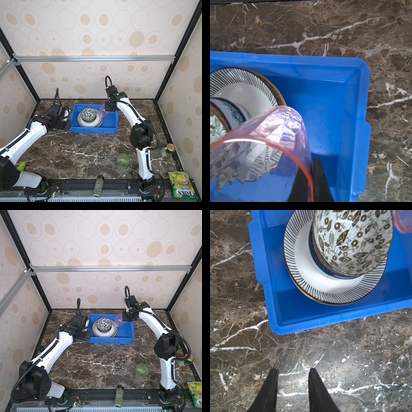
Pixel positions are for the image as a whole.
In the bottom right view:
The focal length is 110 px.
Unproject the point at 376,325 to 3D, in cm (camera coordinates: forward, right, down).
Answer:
(30.6, 15.4, 3.2)

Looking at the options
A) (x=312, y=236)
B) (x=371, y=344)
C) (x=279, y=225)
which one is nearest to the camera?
(x=312, y=236)

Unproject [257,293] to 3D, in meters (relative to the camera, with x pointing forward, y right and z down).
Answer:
(0.247, -0.124, -0.039)

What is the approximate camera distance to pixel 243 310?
237 millimetres

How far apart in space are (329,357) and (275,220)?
0.319 meters

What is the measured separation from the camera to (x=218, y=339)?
22.1cm

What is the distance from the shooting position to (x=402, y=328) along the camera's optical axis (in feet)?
1.057

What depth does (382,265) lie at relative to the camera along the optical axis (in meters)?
0.246

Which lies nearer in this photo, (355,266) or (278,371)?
(355,266)

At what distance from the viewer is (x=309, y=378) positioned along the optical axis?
0.089 meters

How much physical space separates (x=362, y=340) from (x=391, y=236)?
200 mm

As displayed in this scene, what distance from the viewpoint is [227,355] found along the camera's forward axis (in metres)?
0.224

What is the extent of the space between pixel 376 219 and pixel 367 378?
298 millimetres

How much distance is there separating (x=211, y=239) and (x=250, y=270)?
0.113 metres

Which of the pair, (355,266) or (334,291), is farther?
(334,291)

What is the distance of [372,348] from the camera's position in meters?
0.300

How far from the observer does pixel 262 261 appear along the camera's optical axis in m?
0.160
